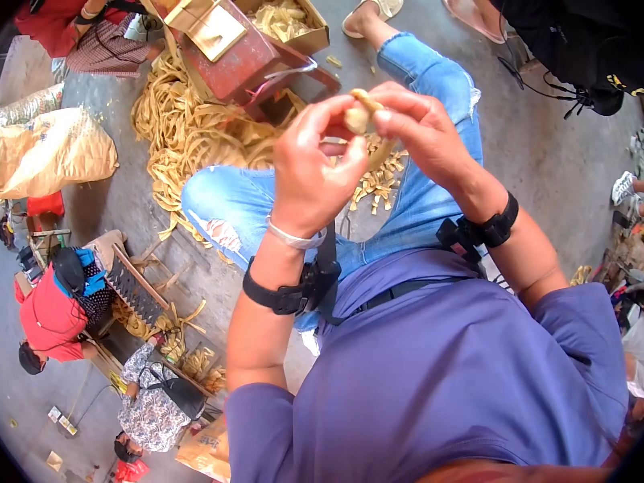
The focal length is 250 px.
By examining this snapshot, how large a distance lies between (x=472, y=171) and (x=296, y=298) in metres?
0.217

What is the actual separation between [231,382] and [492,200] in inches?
14.37

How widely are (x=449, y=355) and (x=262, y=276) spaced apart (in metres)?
0.183

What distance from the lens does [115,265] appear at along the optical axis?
2.438 ft

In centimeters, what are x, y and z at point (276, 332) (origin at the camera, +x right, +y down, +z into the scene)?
(-5.0, 10.2, 26.1)

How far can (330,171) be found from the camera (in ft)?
0.623

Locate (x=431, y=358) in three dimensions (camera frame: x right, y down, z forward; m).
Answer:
(0.093, 0.099, 0.178)

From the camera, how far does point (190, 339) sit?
4.161 ft

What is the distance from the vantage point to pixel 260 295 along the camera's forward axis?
236 millimetres

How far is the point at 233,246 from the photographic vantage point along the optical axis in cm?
36.4

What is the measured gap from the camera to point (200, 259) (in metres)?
1.001

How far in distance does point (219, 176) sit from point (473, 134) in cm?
42.5

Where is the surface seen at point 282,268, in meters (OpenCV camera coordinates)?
(-0.036, 0.025, 0.223)

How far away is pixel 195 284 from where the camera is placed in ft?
3.601

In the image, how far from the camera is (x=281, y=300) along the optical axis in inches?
9.44

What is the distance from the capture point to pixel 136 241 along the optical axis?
1.044m

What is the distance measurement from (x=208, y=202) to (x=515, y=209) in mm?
405
